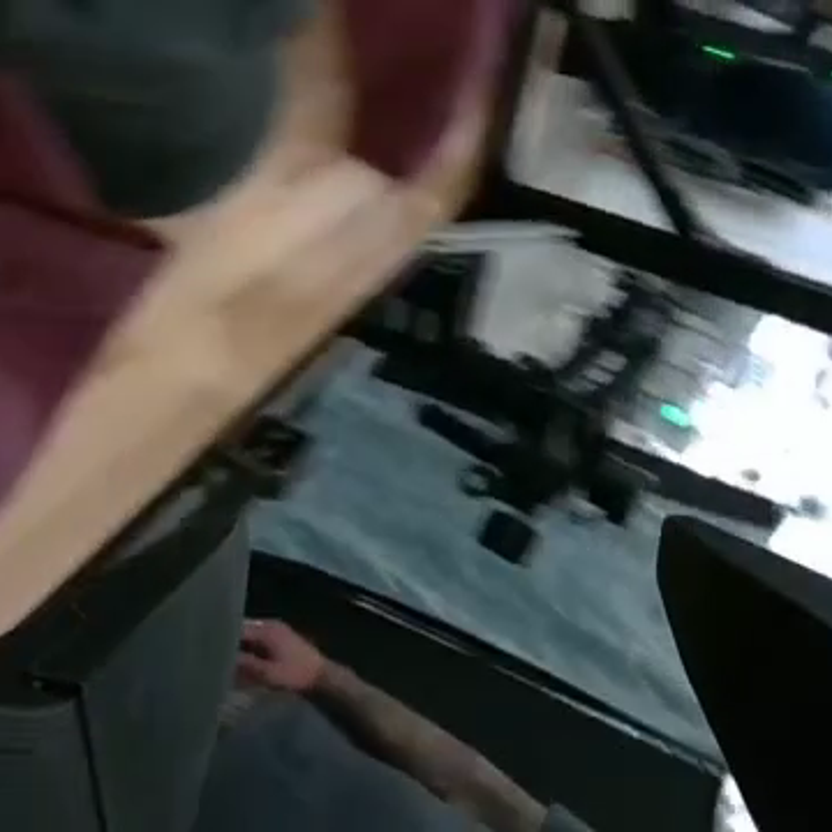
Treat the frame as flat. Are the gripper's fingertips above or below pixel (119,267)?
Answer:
Below.
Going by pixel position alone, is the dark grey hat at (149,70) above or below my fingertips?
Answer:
Above.
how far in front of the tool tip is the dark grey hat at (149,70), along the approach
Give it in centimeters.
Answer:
Approx. 18.0 centimeters.
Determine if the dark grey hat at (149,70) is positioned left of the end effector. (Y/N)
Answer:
Y
